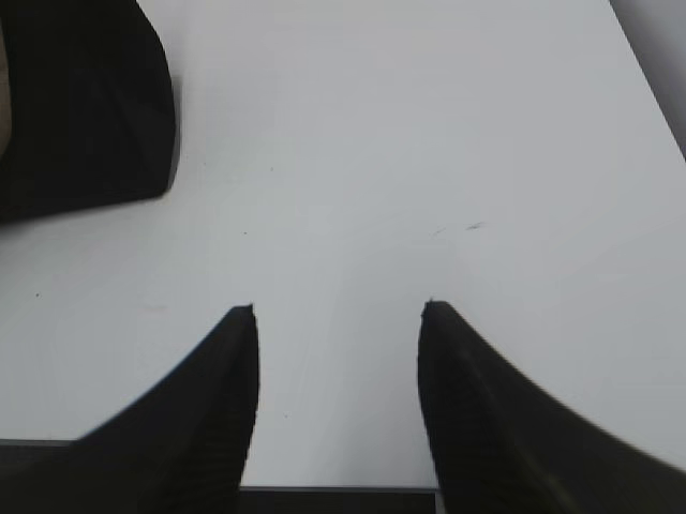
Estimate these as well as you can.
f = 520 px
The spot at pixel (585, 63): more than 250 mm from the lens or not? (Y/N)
Y

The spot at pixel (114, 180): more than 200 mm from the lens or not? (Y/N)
Y

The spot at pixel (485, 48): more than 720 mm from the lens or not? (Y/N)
N

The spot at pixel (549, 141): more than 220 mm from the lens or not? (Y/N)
Y

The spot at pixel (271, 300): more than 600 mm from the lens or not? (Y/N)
N

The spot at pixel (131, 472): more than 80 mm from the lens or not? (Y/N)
N

